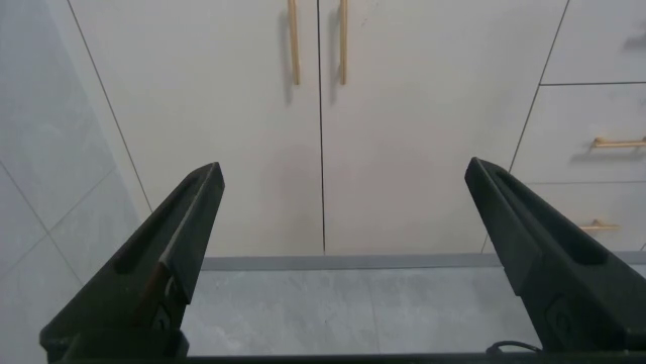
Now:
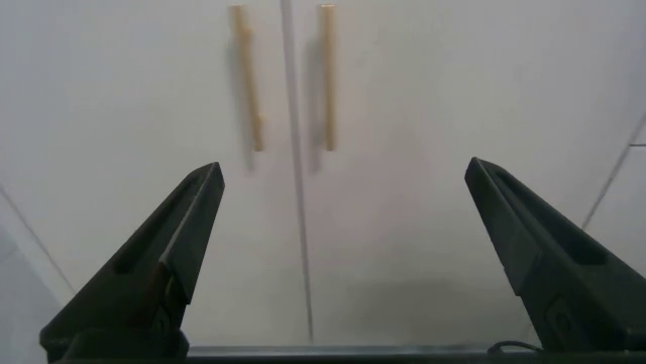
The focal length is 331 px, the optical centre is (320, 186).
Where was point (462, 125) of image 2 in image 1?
[428, 68]
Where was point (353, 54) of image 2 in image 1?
[358, 19]
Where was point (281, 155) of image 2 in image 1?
[310, 89]
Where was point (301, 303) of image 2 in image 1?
[317, 215]
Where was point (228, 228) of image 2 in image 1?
[269, 147]
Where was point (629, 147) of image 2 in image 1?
[539, 86]
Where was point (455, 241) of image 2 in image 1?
[429, 158]
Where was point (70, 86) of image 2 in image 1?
[178, 40]
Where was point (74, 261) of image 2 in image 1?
[155, 177]
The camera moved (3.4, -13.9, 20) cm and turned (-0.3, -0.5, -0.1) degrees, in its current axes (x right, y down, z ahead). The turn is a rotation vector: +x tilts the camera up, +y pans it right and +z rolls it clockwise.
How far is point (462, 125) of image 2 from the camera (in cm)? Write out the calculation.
Same point in image 1: (428, 68)
Lens distortion: small
Without the rotation = (428, 68) rotated by (0.3, 0.5, 0.1) degrees = (432, 66)
Parallax in y = 66 - 125 = -59 px
Pixels from centre = 66 - 186 = -120 px
Depth = (focal length * move down - pixels from centre * move ahead) / parallax = (331 * (-13.9) - (-120) * 20) / (-59) = (-4600.9 - (-2400)) / (-59) = -2200.9 / (-59) = 37.3 cm
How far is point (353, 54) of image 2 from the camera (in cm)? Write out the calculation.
Same point in image 1: (358, 19)
Lens distortion: small
Without the rotation = (358, 19) rotated by (0.3, 0.5, 0.1) degrees = (361, 17)
Parallax in y = 17 - 54 = -37 px
Pixels from centre = 17 - 186 = -169 px
Depth = (focal length * move down - pixels from centre * move ahead) / parallax = (331 * (-13.9) - (-169) * 20) / (-37) = (-4600.9 - (-3380)) / (-37) = -1220.9 / (-37) = 33.0 cm
